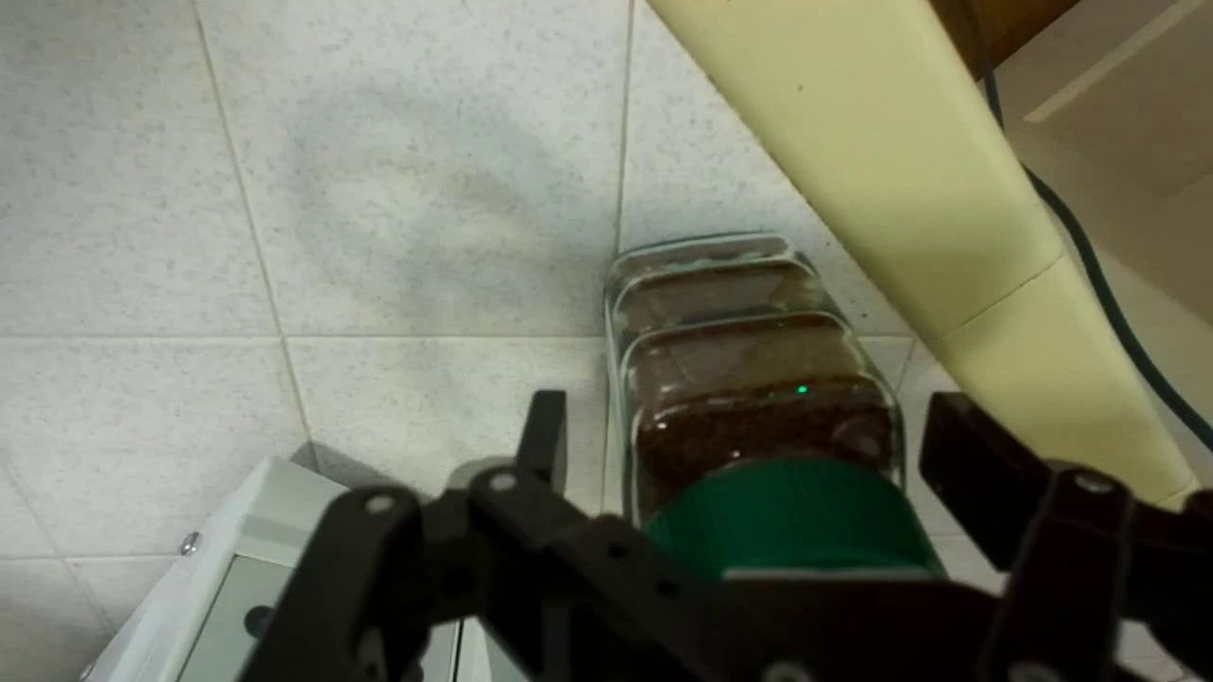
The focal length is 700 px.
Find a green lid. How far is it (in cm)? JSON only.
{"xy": [806, 512], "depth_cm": 13.2}
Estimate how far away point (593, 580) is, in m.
0.086
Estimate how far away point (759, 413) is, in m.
0.148
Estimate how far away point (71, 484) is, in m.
0.255
